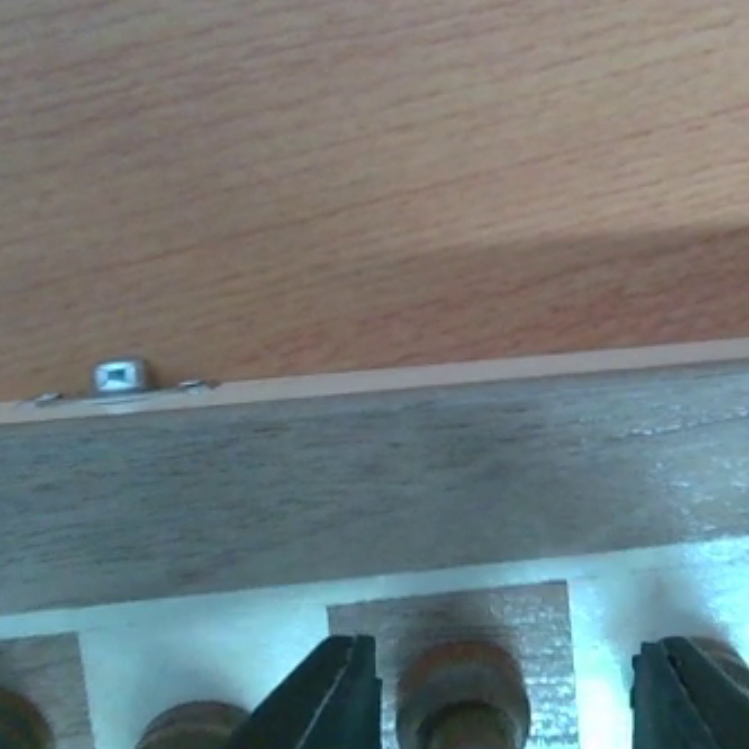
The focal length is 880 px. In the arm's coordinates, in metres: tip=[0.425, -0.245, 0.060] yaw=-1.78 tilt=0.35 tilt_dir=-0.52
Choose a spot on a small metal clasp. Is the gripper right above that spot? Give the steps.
Small metal clasp: at (120, 376)
Where the gripper would land: (494, 633)
Error right in the picture ≈ -0.052 m
Error up in the picture ≈ 0.031 m
Picture right, in the arm's axes = (cos(yaw), sin(yaw)) = (cos(-1.78), sin(-1.78)) = (-0.208, -0.978)
Picture up, in the arm's axes = (-sin(yaw), cos(yaw)) = (0.978, -0.208)
Move = error right * picture right + error up * picture up = -0.052 * (-0.208, -0.978) + 0.031 * (0.978, -0.208) = (0.041, 0.044) m
Target = tip + move = (0.425, -0.245) + (0.041, 0.044) = (0.466, -0.201) m
Length of the move = sqrt(0.041^2 + 0.044^2) = 0.060 m
Lined up (within 0.02 m)? 0.060 >= 0.02, so no
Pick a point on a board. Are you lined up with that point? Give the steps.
Board: at (459, 459)
Where the gripper would land: (494, 633)
Error right in the picture ≈ -0.005 m
Error up in the picture ≈ 0.022 m
Picture right, in the arm's axes = (cos(yaw), sin(yaw)) = (cos(-1.78), sin(-1.78)) = (-0.208, -0.978)
Picture up, in the arm's axes = (-sin(yaw), cos(yaw)) = (0.978, -0.208)
Move = error right * picture right + error up * picture up = -0.005 * (-0.208, -0.978) + 0.022 * (0.978, -0.208) = (0.023, 0.000) m
Target = tip + move = (0.425, -0.245) + (0.023, 0.000) = (0.448, -0.245) m
Length of the move = sqrt(0.023^2 + 0.000^2) = 0.023 m
Lined up (within 0.02 m)? 0.023 >= 0.02, so no
